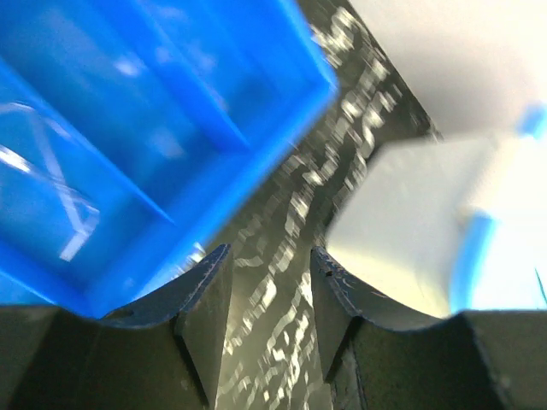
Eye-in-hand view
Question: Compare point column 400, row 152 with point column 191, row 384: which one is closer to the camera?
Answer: point column 191, row 384

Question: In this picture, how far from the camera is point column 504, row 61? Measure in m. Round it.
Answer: 0.37 metres

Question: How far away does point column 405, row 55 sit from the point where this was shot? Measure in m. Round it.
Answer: 0.42 metres

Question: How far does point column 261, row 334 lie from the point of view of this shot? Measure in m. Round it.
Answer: 0.36 metres

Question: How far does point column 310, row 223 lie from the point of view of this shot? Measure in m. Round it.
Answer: 0.39 metres

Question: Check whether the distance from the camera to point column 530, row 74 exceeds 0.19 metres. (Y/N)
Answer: Y

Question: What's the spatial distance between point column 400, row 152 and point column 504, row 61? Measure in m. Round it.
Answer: 0.15 metres

